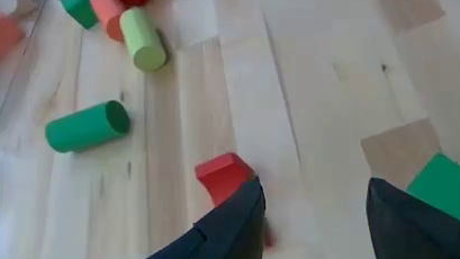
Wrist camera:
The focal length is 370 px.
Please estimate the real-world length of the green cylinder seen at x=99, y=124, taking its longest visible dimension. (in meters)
0.067
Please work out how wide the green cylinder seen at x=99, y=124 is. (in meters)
0.030
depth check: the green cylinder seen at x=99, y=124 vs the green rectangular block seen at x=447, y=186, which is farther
green cylinder
